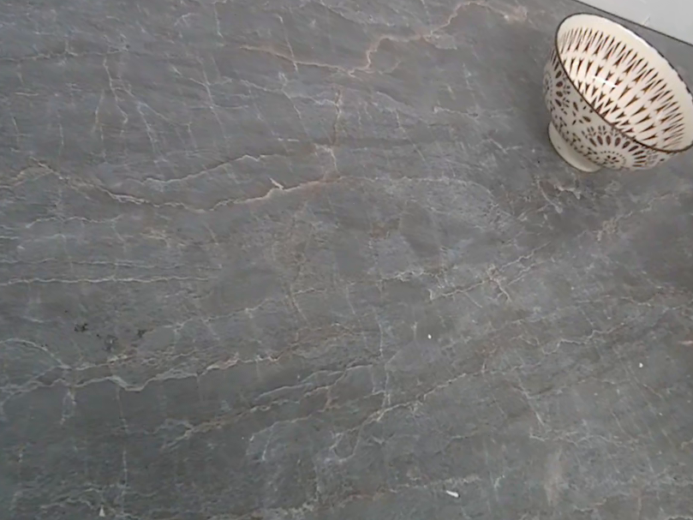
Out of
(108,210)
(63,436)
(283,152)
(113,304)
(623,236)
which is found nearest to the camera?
(63,436)

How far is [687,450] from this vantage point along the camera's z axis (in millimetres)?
296

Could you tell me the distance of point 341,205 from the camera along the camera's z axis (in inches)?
12.28

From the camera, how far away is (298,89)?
13.62 inches

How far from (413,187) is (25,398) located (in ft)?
0.68

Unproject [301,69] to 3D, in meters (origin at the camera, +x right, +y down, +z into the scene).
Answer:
(-0.024, -0.105, 0.354)

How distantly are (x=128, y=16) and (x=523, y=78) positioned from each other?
26.6 cm

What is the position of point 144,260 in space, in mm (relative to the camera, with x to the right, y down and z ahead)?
(-85, 1, 265)

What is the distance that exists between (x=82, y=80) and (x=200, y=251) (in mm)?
103

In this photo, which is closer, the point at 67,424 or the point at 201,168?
the point at 67,424

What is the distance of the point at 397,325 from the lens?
0.28 meters

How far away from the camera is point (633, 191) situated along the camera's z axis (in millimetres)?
398

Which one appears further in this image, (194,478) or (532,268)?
(532,268)

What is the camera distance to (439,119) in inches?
14.60

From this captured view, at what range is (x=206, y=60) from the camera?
0.34 meters

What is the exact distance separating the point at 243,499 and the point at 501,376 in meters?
0.14

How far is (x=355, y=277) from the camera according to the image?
0.955 ft

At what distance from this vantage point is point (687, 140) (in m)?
0.35

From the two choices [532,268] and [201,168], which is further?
[532,268]

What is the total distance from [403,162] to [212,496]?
0.661ft

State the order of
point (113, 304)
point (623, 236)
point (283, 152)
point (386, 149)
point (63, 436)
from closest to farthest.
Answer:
1. point (63, 436)
2. point (113, 304)
3. point (283, 152)
4. point (386, 149)
5. point (623, 236)

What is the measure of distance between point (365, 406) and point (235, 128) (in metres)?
0.15

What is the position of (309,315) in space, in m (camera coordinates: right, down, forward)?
(-0.015, 0.025, 0.272)
